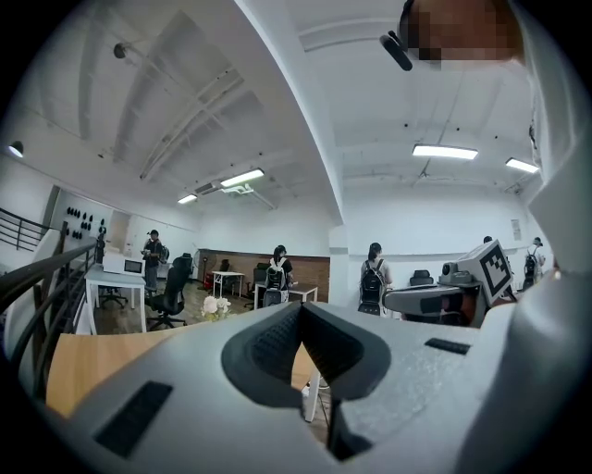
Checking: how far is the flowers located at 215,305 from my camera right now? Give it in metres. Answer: 0.542 m
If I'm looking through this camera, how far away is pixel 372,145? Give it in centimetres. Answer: 200.1 cm
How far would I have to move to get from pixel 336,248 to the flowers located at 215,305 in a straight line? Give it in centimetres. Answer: 270.2 cm
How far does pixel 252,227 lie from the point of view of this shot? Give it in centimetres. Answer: 411.9 cm
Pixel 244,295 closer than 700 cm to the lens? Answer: Yes
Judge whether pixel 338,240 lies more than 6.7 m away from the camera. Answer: No
